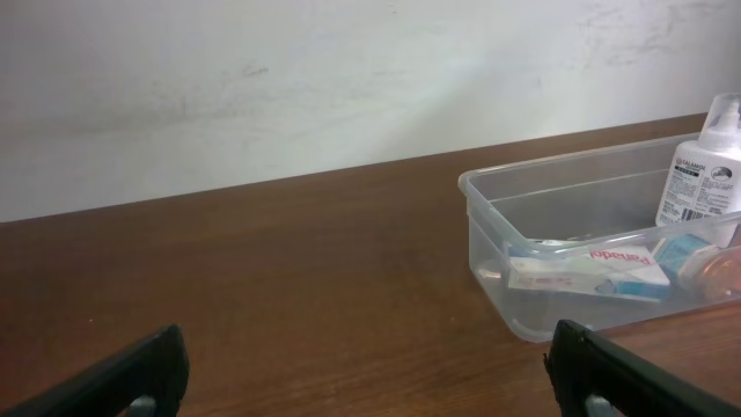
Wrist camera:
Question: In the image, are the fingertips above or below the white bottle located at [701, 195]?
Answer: below

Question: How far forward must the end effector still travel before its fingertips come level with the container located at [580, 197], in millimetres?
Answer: 279

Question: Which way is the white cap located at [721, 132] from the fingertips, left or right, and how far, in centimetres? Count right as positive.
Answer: +30.8

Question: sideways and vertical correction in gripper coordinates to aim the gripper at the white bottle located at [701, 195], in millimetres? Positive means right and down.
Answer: +309, +69

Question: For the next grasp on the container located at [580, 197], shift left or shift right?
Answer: right

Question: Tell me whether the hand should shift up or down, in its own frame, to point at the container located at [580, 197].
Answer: down

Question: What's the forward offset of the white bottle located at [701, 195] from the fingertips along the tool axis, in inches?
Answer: 9.8

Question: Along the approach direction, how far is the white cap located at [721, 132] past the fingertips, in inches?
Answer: 10.0

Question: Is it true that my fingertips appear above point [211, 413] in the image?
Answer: yes

